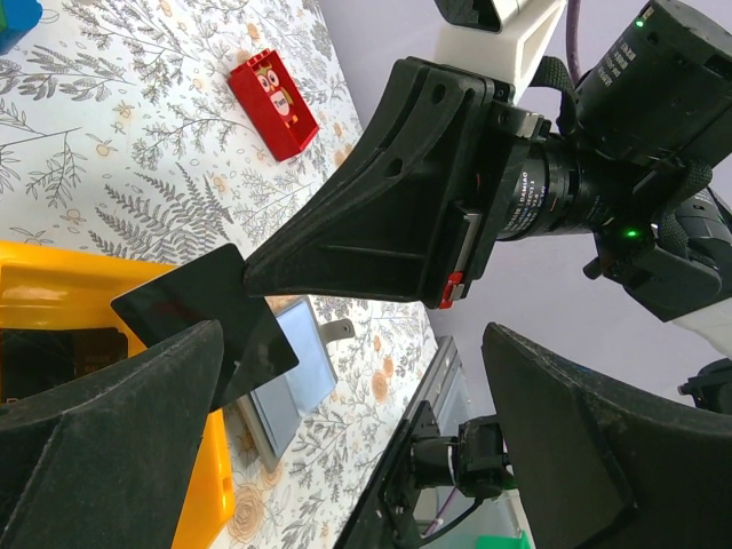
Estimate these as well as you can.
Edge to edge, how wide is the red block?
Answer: The breadth of the red block is about 102 mm.
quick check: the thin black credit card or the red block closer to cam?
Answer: Between the thin black credit card and the red block, the one more in the foreground is the thin black credit card.
